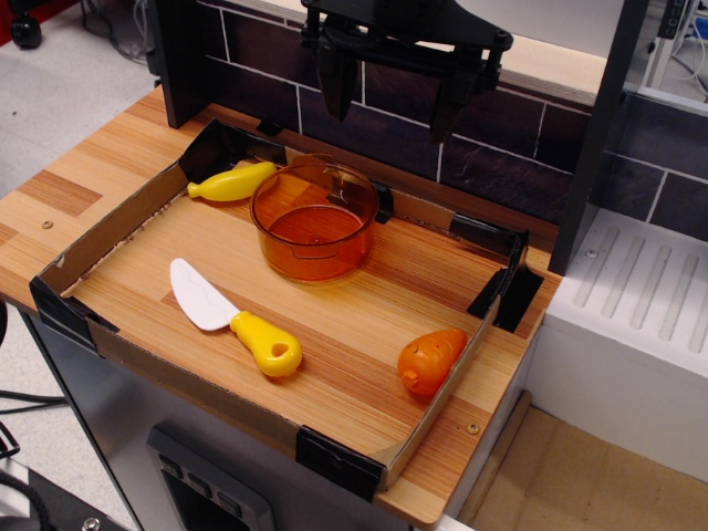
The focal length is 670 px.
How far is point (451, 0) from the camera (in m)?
0.331
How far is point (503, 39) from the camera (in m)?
0.317
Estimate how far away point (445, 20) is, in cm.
32.2
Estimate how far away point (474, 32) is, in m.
0.319
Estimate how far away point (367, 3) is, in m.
0.326
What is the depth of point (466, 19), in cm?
32.4
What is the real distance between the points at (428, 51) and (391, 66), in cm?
2.0
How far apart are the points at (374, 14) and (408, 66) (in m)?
0.035
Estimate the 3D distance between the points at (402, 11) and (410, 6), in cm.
0.5
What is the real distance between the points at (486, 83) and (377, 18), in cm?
6.4
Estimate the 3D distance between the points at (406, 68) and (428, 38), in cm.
2.7
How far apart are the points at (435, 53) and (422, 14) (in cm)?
3.3
